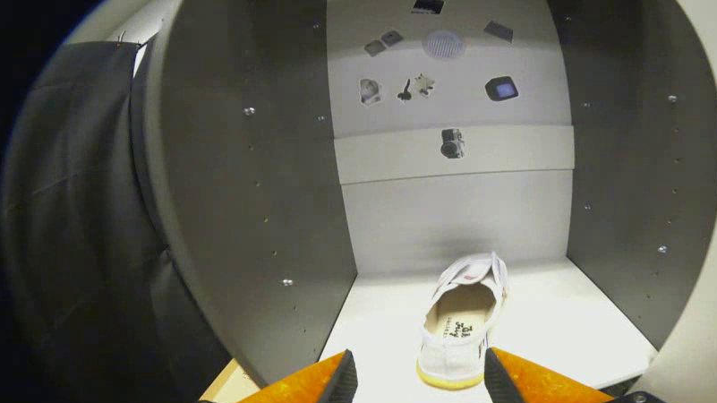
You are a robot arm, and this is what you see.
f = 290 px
Q: Compare the depth of pixel (511,131) and pixel (207,362); which is closer to the camera? Tell me briefly.
A: Between pixel (511,131) and pixel (207,362), the one that comes first in depth is pixel (511,131).
Q: Checking: how far is pixel (601,231) from my camera right now? No need to be exact. Tell me briefly.
A: Pixel (601,231) is at a depth of 26 cm.
Q: If I'm looking through this camera, how far away is pixel (177,172)? No need to be exact. Tell me briefly.
A: Pixel (177,172) is at a depth of 14 cm.
Q: Which is nearer to the camera, would you say: pixel (400,119) or pixel (300,360)? Tell me briefly.
A: Of pixel (300,360) and pixel (400,119), the one nearer the lens is pixel (300,360).
